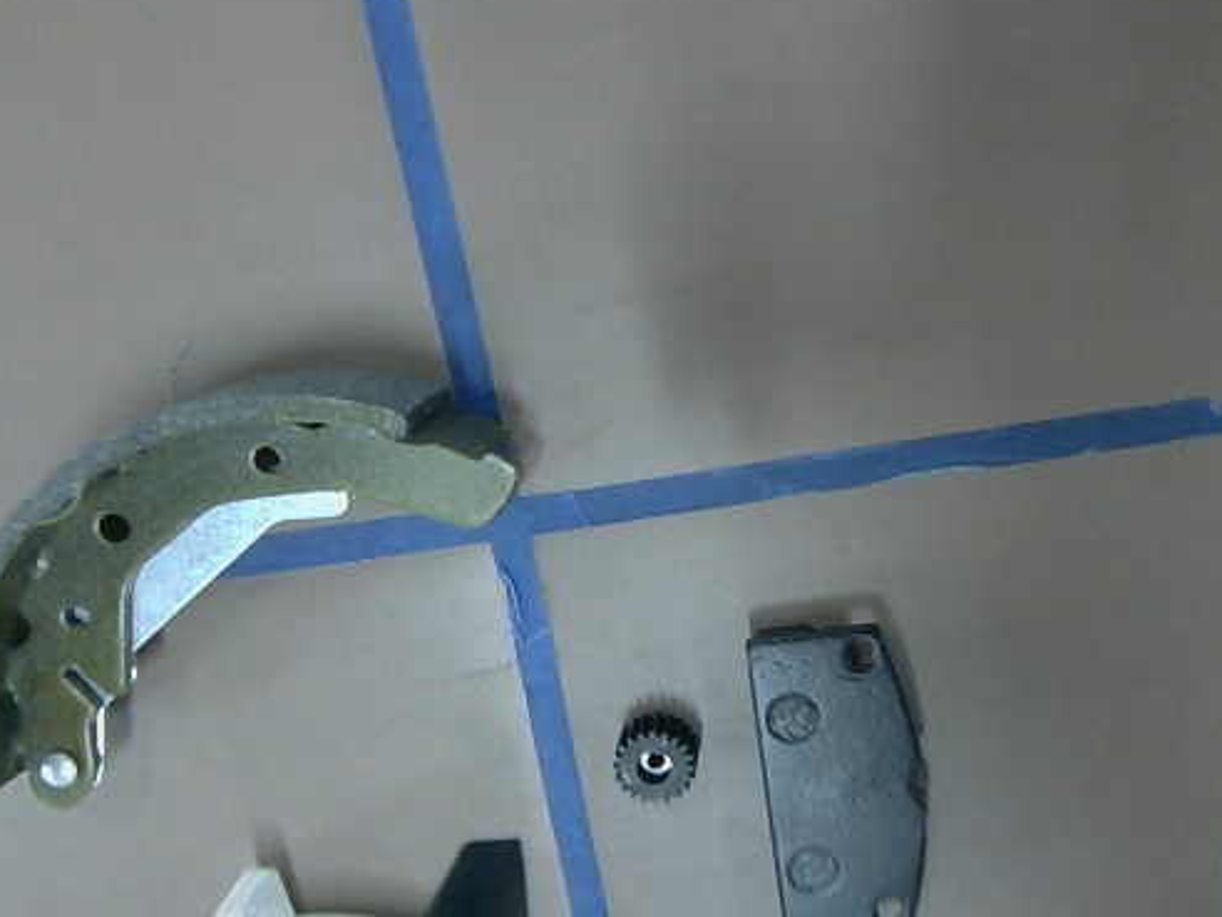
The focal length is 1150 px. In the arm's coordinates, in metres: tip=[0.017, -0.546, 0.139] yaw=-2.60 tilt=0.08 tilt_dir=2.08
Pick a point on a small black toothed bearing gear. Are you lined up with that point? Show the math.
Small black toothed bearing gear: pixel (659, 744)
Where the gripper would land: (832, 570)
Error right in the picture ~ -0.044 m
Error up in the picture ~ -0.042 m
Picture right, in the arm's axes = (cos(yaw), sin(yaw)) = (cos(-2.60), sin(-2.60)) = (-0.857, -0.516)
Picture up, in the arm's axes = (-sin(yaw), cos(yaw)) = (0.516, -0.857)
Move = error right * picture right + error up * picture up = -0.044 * (-0.857, -0.516) + (-0.042) * (0.516, -0.857) = (0.016, 0.059) m
Goal = tip + move = (0.017, -0.546) + (0.016, 0.059) = (0.033, -0.487) m
Distance to move = sqrt(0.016**2 + 0.059**2) = 0.061 m
Lined up (within 0.02 m)? 0.061 >= 0.02, so no
